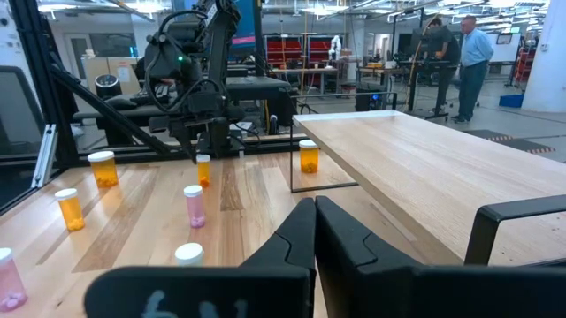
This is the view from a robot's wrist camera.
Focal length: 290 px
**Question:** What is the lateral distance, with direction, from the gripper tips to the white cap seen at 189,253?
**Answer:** left 4.3 in

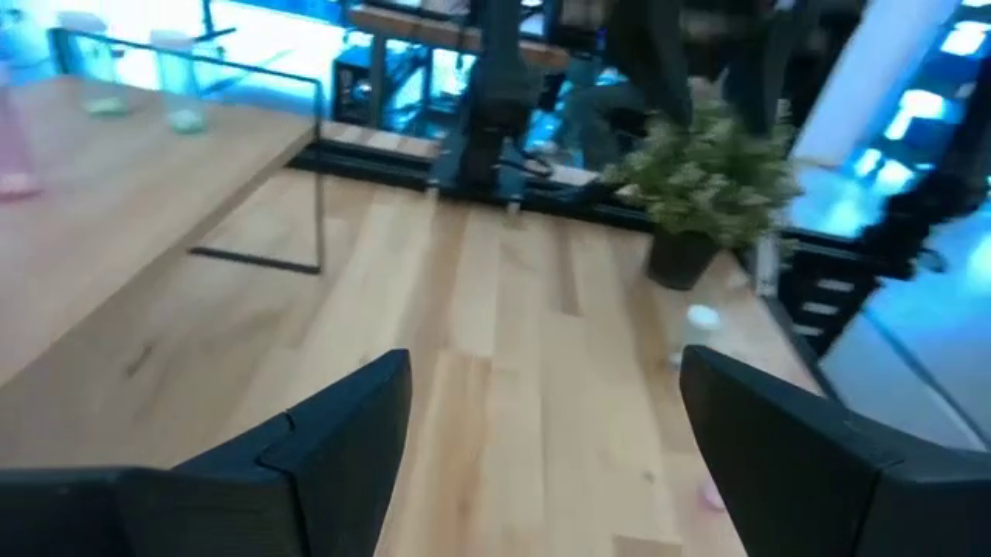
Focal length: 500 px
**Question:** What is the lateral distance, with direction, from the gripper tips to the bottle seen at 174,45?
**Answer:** left 8.8 in

